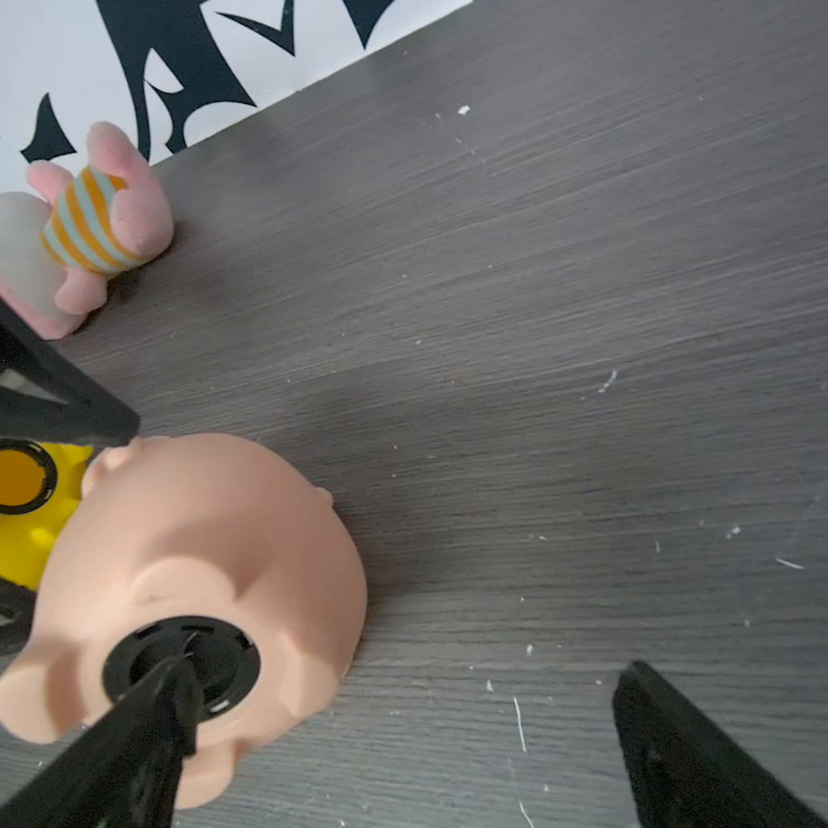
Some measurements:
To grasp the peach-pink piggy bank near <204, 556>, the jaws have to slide left.
